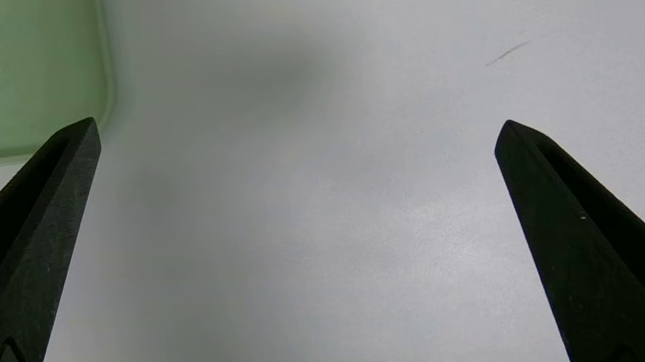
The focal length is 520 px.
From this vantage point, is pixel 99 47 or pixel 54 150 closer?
pixel 54 150

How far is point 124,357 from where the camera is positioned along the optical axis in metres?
0.294

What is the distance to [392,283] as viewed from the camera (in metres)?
0.288

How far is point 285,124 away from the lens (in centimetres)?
27.2

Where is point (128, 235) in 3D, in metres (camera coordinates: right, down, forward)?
(-0.109, 0.031, 0.281)

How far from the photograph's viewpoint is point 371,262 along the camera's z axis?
11.23 inches

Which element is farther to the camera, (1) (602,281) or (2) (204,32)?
(2) (204,32)

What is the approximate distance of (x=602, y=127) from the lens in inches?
10.80

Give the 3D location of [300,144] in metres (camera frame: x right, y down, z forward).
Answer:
(-0.013, -0.019, 0.274)

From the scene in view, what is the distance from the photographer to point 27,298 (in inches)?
3.03

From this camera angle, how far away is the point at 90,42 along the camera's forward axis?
0.857 ft

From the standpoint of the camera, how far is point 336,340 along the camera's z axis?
29.3cm

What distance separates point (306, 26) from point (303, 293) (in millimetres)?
142

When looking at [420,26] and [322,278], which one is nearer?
[420,26]

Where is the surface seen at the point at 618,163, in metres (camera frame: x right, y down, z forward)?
(0.144, -0.009, 0.277)

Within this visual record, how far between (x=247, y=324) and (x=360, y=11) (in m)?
0.178

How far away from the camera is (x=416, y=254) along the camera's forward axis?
285mm

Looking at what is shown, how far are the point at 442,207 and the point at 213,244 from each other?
123mm

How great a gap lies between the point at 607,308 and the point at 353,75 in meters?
0.198

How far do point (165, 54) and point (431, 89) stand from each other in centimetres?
13.8

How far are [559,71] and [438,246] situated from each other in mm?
105
